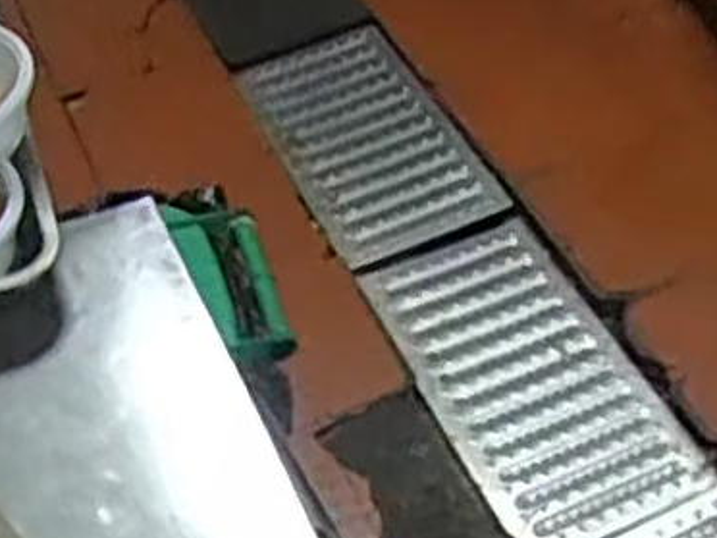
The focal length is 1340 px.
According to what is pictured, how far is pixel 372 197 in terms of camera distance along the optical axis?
2.217 metres

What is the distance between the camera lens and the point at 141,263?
1.056 m

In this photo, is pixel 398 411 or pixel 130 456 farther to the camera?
pixel 398 411

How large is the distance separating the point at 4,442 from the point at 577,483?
1.050 m

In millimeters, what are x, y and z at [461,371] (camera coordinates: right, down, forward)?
(152, 150, 1965)

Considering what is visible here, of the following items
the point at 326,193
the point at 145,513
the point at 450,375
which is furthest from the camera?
the point at 326,193

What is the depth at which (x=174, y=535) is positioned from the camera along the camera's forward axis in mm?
858

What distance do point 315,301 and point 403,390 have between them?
0.238 metres

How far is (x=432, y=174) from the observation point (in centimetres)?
227.2

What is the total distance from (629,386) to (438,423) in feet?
0.921

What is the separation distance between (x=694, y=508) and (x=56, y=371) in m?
1.051

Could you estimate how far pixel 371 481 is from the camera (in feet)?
5.937

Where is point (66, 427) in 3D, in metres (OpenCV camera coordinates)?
(-0.199, 0.107, 0.921)

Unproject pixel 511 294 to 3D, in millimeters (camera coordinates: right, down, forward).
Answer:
(237, 39, 2060)

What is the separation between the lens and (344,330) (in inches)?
80.92

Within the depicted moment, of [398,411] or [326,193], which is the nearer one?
[398,411]

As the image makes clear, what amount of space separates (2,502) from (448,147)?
5.042 ft

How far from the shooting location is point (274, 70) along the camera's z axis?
2476mm

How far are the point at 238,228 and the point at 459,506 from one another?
1.771ft

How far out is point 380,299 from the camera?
80.68 inches

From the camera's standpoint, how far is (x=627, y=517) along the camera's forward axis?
1751 millimetres

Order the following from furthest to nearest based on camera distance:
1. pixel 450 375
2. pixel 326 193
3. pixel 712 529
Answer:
1. pixel 326 193
2. pixel 450 375
3. pixel 712 529

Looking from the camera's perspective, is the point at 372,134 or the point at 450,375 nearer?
the point at 450,375
